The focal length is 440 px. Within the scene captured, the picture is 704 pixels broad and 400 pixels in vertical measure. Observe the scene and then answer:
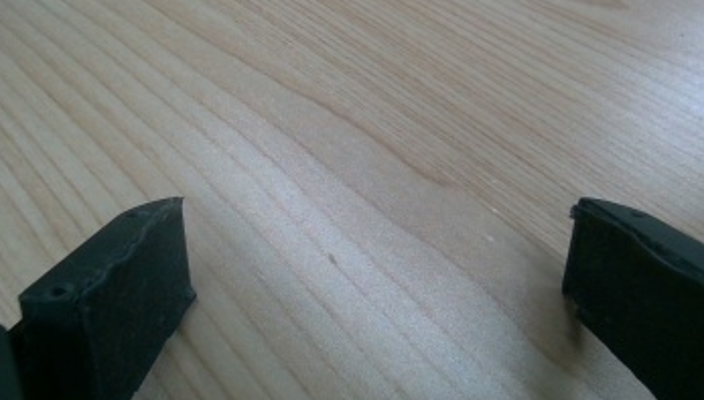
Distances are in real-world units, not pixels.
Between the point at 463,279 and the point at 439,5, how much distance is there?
9.1 centimetres

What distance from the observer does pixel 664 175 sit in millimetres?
115

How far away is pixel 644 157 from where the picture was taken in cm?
11.8

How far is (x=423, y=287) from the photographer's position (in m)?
0.100

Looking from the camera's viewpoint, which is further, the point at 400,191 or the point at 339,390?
the point at 400,191

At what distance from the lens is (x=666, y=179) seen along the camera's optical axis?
0.115 metres

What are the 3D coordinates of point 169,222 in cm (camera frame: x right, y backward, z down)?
(-3.2, -7.6, 0.4)

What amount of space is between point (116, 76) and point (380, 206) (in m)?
0.087

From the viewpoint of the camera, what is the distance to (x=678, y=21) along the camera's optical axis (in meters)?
0.142

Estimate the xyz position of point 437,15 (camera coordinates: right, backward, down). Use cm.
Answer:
(2.7, -14.1, -5.9)

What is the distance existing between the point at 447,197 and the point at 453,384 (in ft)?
0.142

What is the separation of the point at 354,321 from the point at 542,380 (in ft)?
0.133

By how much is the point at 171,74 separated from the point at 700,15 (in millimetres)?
168

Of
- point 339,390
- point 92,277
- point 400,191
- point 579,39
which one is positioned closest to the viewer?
point 92,277

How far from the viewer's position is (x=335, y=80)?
127 millimetres

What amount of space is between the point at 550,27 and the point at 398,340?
4.29 inches

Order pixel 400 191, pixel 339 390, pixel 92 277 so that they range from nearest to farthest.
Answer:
1. pixel 92 277
2. pixel 339 390
3. pixel 400 191

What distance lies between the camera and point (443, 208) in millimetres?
109

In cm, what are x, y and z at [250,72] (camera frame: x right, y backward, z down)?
(-3.0, -12.8, -3.8)

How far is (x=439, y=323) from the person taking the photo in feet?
0.317

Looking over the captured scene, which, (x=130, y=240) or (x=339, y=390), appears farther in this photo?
(x=339, y=390)

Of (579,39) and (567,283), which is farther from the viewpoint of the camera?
(579,39)

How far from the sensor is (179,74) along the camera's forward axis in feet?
0.417
